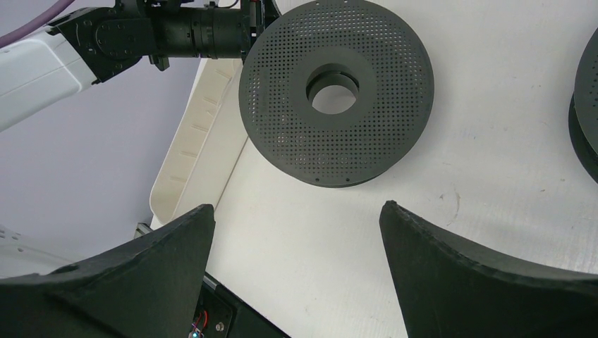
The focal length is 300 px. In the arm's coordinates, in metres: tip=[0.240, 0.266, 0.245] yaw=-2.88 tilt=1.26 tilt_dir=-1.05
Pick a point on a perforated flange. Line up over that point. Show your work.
Perforated flange: at (339, 42)
Where the gripper would land: (430, 231)
Offset right in the image ≈ -0.026 m
Offset up in the image ≈ 0.171 m
Image right, in the arm's axes = (cos(yaw), sin(yaw)) = (cos(-2.88), sin(-2.88)) = (-0.966, -0.259)
Image up, in the arm's axes = (-sin(yaw), cos(yaw)) = (0.259, -0.966)
Move = offset right × image right + offset up × image up = -0.026 × (-0.966, -0.259) + 0.171 × (0.259, -0.966) = (0.069, -0.158) m
Target = tip + move = (0.240, 0.266) + (0.069, -0.158) = (0.309, 0.108) m
Length of the move = √(0.069² + (-0.158)²) = 0.172 m
Already lined up (within 0.02 m)? 0.172 ≥ 0.02, so no
